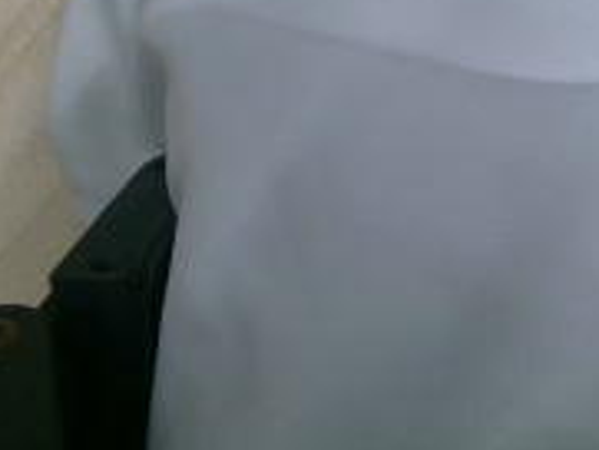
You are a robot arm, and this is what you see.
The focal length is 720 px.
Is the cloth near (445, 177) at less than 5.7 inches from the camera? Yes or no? Yes.
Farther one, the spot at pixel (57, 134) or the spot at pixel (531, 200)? The spot at pixel (57, 134).
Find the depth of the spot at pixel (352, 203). 2.7 inches.
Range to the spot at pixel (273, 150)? 2.8 inches.
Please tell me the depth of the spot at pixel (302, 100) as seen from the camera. 2.7 inches.
